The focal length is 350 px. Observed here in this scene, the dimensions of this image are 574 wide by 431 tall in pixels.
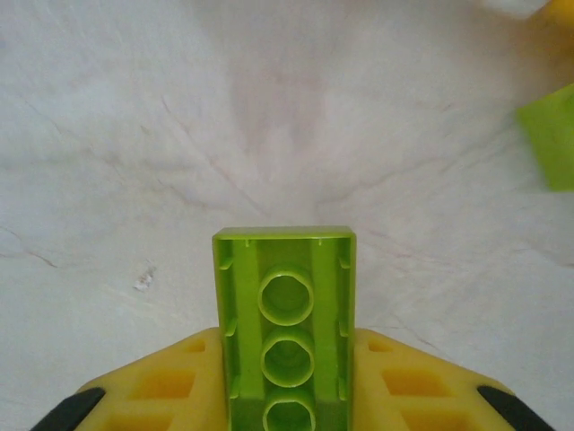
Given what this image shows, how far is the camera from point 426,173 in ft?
0.413

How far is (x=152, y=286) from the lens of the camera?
5.33 inches

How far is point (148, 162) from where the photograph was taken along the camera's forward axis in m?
0.134

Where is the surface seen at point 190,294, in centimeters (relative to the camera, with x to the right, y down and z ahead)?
(-3.5, 2.9, 13.4)

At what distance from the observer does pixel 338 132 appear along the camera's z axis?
0.419ft

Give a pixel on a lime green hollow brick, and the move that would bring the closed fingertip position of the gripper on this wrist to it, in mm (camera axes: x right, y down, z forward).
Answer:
[285,296], offset (-1, -17, -12)

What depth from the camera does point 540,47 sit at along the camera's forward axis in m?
0.121

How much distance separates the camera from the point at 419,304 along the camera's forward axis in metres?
0.128

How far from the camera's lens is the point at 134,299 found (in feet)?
0.446

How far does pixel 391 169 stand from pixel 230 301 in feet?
0.255

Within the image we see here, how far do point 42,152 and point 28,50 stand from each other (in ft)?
0.129

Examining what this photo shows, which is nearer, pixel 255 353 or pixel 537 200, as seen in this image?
pixel 255 353

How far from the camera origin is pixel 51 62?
0.443ft

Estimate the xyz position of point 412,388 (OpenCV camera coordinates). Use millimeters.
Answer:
(26, 35, 71)

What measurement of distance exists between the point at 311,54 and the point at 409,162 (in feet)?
0.172

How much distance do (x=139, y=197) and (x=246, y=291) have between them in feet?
0.245

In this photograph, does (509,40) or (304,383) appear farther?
(509,40)
